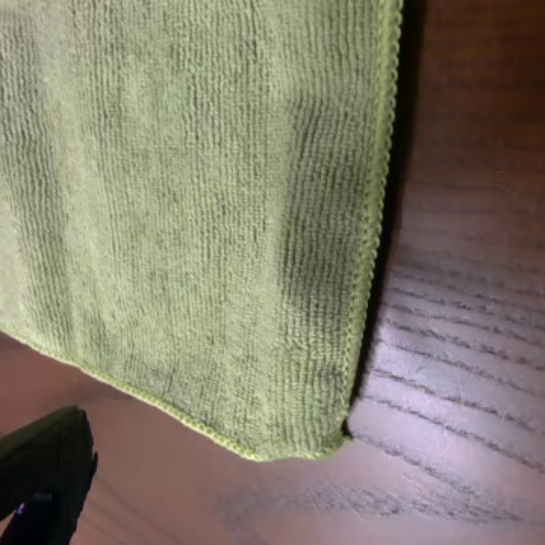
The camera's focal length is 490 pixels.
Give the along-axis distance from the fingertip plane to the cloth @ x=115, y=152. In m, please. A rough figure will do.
0.09
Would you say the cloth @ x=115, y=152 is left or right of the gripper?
left
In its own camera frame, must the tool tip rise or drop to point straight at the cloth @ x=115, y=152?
up
